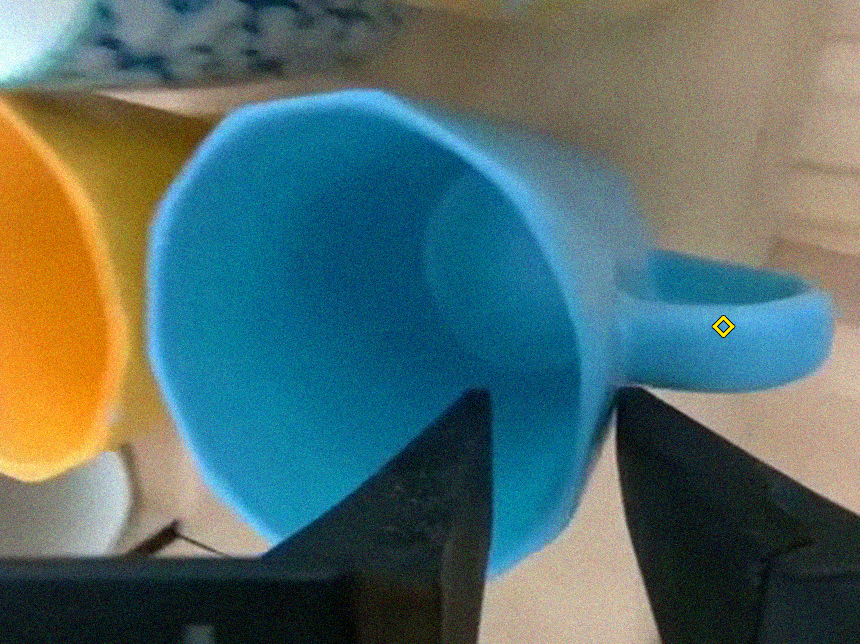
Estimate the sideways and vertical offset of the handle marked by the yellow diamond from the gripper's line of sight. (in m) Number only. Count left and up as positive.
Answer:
-0.026, +0.012
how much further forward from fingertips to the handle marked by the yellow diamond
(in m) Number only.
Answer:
0.006
